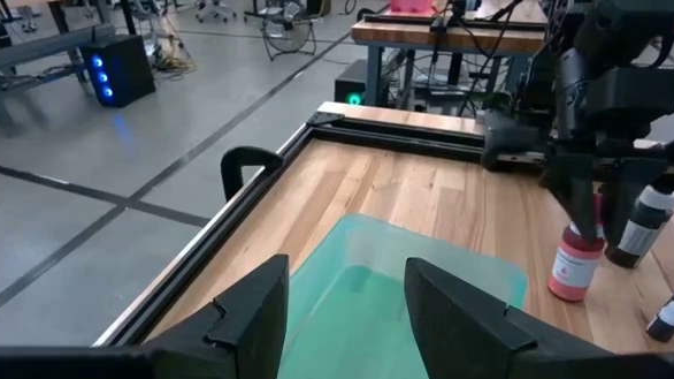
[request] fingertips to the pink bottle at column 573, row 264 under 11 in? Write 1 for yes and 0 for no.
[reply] 0
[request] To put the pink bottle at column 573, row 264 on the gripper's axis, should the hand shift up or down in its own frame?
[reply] down
